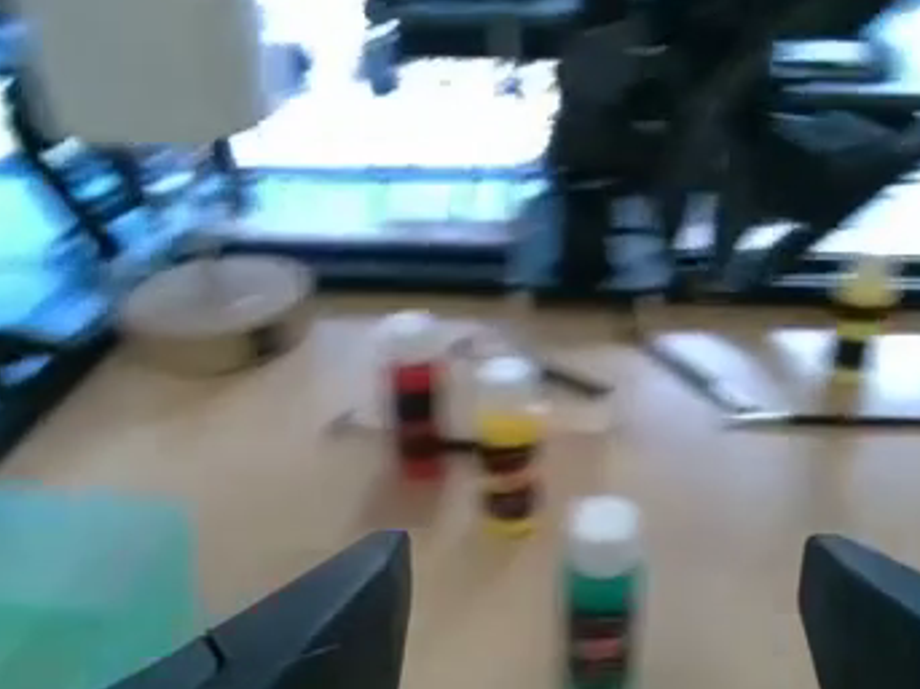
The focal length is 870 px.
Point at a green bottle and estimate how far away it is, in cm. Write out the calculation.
Pixel: (599, 607)
Edges: (564, 601), (639, 601)
Span in pixels = 639 − 564 = 75 px
Real span ≈ 3.1 cm
Depth = focal length × real span / span in pixels = 870 × 3.1 / 75 = 36.0 cm
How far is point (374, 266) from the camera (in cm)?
75.6
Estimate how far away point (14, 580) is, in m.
0.434
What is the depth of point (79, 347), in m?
0.632
